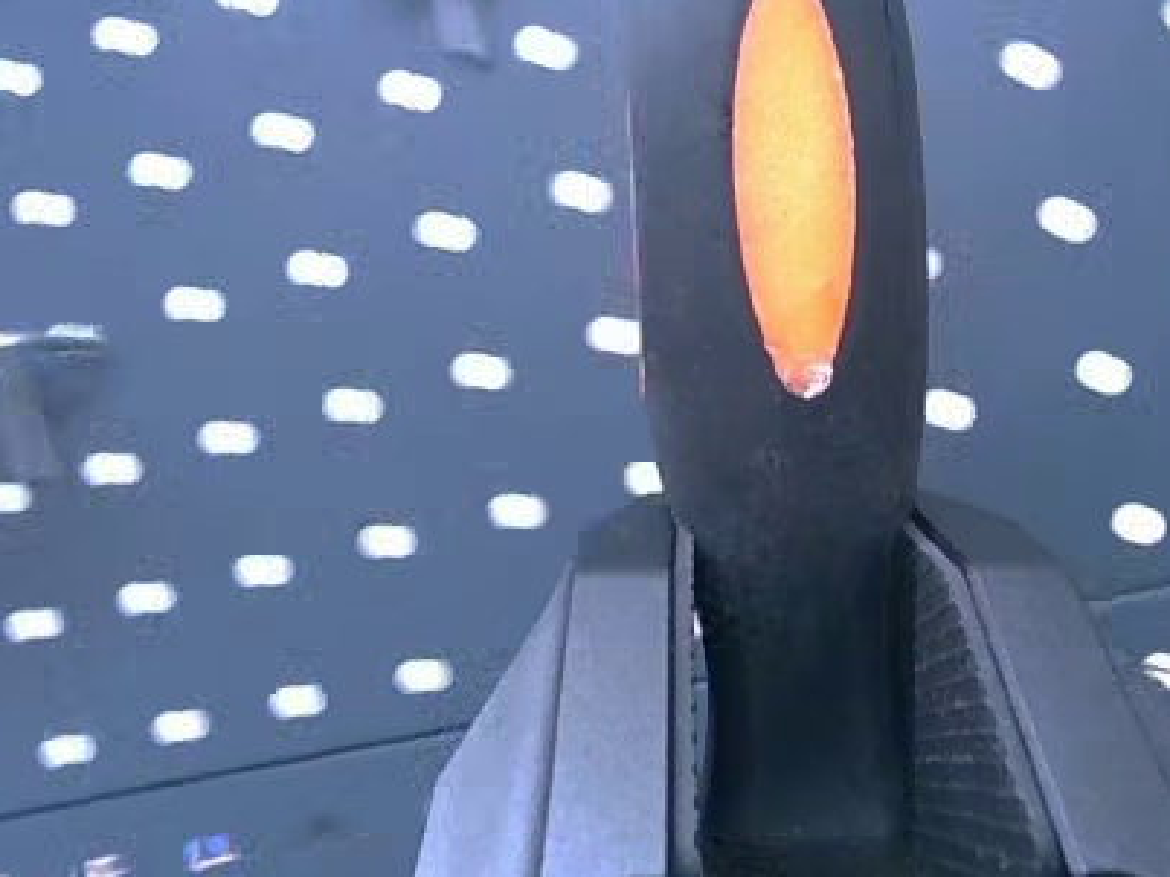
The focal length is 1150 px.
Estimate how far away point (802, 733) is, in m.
0.09
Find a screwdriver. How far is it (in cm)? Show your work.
Position in the image: (773, 111)
Edges: (663, 474), (918, 461)
Apparent size = sqrt((918 - 663)**2 + (474 - 461)**2) = 255 px
True size ~ 1.9 cm
Distance = focal length * true size / apparent size = 1150 * 1.9 / 255 = 8.6 cm
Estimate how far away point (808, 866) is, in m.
0.09
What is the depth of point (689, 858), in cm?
6.0
